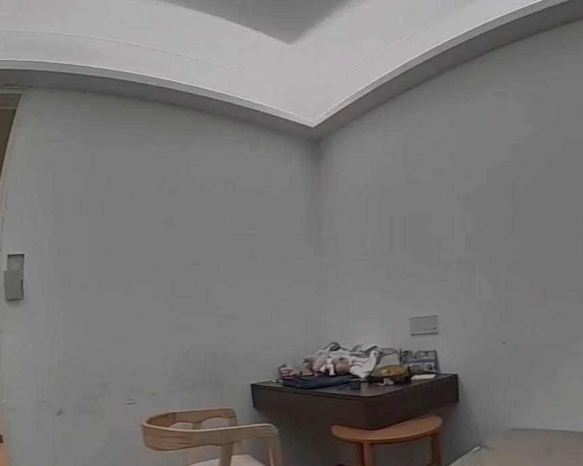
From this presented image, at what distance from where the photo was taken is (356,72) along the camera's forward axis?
2.40m

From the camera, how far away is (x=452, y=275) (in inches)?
67.00

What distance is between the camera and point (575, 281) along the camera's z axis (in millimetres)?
1205

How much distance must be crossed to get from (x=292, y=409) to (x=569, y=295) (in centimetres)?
134.6

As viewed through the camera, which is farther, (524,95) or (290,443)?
(290,443)

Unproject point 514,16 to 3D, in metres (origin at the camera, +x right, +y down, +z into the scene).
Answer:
(0.925, -1.108, 1.469)

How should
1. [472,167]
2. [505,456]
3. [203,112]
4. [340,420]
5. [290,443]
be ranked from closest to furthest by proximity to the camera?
[505,456], [340,420], [472,167], [290,443], [203,112]

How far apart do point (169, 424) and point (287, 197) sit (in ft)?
5.01

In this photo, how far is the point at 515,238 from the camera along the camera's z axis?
146.0 centimetres

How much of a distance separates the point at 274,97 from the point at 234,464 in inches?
85.37

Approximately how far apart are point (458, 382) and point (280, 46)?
83.91 inches

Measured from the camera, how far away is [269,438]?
4.080ft

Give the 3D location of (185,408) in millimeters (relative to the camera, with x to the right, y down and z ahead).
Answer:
(-575, 837, 1779)

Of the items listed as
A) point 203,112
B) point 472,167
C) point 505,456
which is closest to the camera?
point 505,456

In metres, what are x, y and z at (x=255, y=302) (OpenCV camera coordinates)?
(-0.208, 0.389, 2.187)

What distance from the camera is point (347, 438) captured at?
3.963 feet

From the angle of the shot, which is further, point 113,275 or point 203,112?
point 203,112

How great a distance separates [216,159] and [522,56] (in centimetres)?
171.8

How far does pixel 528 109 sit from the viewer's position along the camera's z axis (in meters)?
1.50

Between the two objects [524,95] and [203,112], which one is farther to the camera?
[203,112]

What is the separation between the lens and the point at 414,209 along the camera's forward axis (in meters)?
1.96

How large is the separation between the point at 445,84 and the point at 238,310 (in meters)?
1.66

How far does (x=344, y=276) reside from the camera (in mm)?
2333
